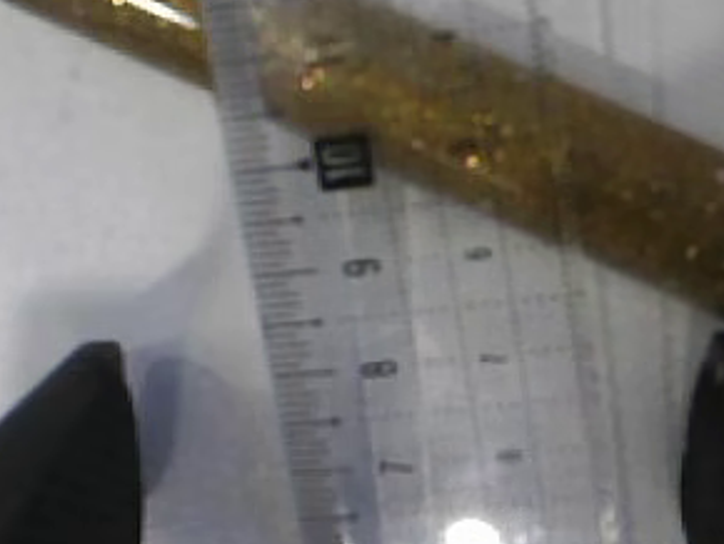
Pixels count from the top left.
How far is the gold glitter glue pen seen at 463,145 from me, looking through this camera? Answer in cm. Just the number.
10.7

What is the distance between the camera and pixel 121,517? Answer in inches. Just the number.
4.5

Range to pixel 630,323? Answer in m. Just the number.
0.121

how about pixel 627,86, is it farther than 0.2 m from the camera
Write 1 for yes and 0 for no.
0

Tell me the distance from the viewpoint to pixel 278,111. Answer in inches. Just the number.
4.3

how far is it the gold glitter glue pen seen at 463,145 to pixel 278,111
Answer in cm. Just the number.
1.7

